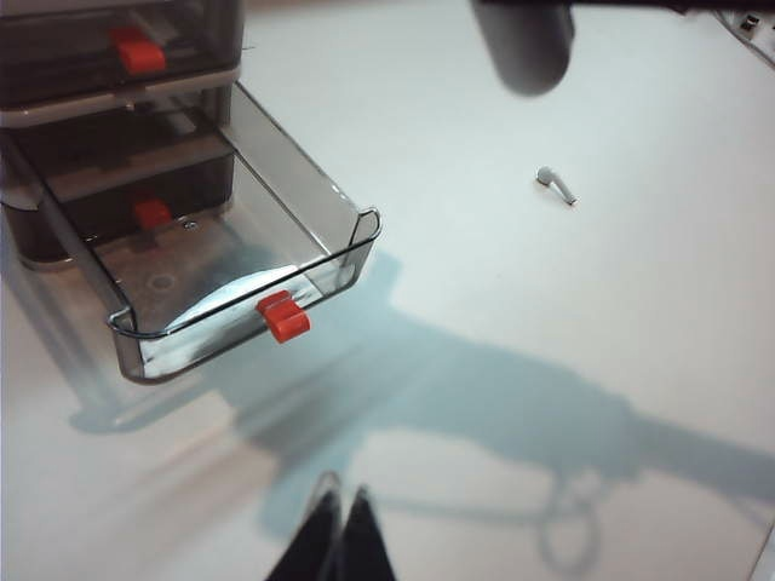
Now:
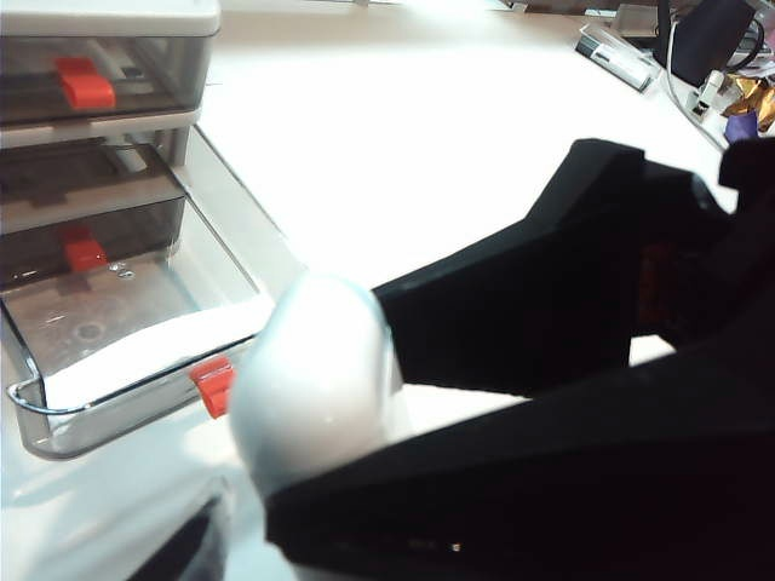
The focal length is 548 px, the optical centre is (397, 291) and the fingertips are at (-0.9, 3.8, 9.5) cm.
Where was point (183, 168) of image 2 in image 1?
[229, 126]
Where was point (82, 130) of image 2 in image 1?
[139, 94]
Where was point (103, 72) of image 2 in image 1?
[151, 39]
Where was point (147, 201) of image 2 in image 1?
[200, 160]
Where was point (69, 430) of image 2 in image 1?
[158, 356]
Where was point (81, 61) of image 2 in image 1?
[132, 29]
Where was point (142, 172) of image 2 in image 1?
[192, 133]
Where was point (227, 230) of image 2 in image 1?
[275, 181]
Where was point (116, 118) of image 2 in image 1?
[168, 80]
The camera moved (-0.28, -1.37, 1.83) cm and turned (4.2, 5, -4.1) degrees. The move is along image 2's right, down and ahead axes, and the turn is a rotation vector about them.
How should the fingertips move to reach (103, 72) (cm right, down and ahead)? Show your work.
Same point in image 1: (151, 39)
Lens distortion: small, but there's too little parallax to triangulate reliably
Estimated depth ≈ 23.3 cm
Right of the camera = (x - centre x) · depth / focal length = (103 - 397) · 23.3 / 548 = -12.5 cm
Down from the camera = (y - centre y) · depth / focal length = (72 - 291) · 23.3 / 548 = -9.3 cm
Offset = (right, down, depth) - fingertips = (-12.5, -9.3, 23.3) - (-0.9, 3.8, 9.5) = (-11.6, -13.1, 13.8) cm
If I closed now, would that point be between the fingertips? no
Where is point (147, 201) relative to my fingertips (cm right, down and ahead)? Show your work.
Same point in image 1: (200, 160)
Lens distortion: small
With the camera's turn undone = (200, 160) rotated by (-4.2, -5, 4.1) degrees = (157, 182)
Disparity in y = 182 - 201 = -19 px
Pixels from centre = 182 - 291 = -109 px
Depth = (focal length · move down - pixels from centre · move ahead) / disparity = (548 · (-1.37) - (-109) · 1.83) / (-19) = (-750.76 - (-199.47)) / (-19) = -551.29 / (-19) = 29.0 cm
Right of the camera = (x - centre x) · depth / focal length = (147 - 397) · 29.0 / 548 = -13.2 cm
Down from the camera = (y - centre y) · depth / focal length = (201 - 291) · 29.0 / 548 = -4.8 cm
Offset = (right, down, depth) - fingertips = (-13.2, -4.8, 29.0) - (-0.9, 3.8, 9.5) = (-12.3, -8.6, 19.5) cm
If I closed now, would that point be between the fingertips? no
